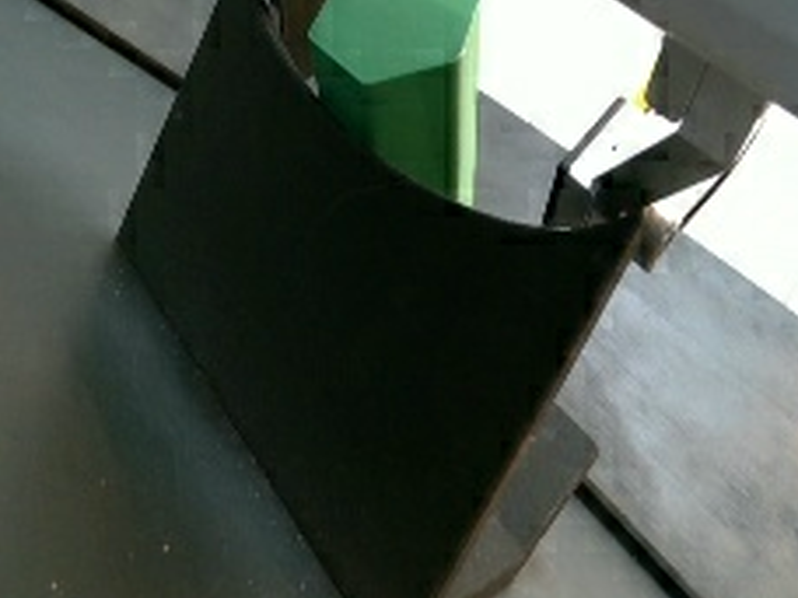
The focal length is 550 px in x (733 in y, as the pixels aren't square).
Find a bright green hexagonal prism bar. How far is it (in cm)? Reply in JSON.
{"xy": [393, 47], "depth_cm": 12.1}
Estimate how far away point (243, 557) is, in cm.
9.6
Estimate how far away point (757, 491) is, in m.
0.293
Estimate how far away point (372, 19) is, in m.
0.127
